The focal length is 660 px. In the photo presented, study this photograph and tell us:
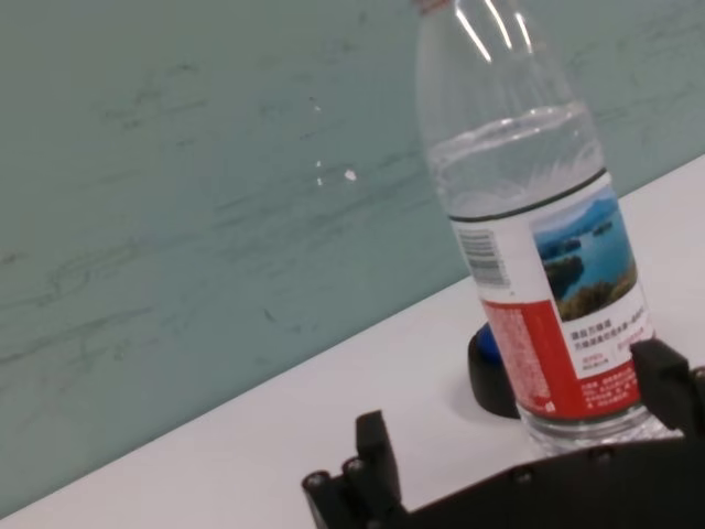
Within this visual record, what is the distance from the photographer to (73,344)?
1.546ft

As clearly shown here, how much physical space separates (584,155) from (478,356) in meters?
0.150

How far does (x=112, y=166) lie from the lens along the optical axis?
465 mm

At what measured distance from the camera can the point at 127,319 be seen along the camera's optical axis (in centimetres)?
48.2

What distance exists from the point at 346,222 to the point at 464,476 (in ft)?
0.863

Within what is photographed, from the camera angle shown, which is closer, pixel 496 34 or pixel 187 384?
pixel 496 34

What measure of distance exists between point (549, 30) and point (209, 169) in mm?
319

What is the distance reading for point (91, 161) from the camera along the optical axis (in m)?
0.459

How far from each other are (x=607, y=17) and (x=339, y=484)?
566 mm

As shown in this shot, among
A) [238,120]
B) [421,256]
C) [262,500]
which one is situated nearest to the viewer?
[262,500]

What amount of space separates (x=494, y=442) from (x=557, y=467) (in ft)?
0.678

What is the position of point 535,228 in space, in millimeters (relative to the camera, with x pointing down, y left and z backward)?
(-17, -63, -239)

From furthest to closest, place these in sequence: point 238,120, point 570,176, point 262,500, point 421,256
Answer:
point 421,256 → point 238,120 → point 262,500 → point 570,176

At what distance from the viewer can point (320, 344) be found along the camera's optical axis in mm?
540

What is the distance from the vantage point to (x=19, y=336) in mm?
458

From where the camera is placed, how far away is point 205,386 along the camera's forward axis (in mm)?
510

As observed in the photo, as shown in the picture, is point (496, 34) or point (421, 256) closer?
point (496, 34)

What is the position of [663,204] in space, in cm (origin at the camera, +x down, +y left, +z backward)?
(-6.2, -26.1, -57.5)

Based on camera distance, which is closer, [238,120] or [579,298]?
[579,298]

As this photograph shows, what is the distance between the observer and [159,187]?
478 millimetres

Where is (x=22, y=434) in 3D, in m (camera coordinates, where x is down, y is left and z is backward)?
(0.110, 0.236, -0.467)

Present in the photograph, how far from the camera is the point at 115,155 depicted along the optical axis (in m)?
0.464

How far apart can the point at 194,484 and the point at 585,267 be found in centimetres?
28.3
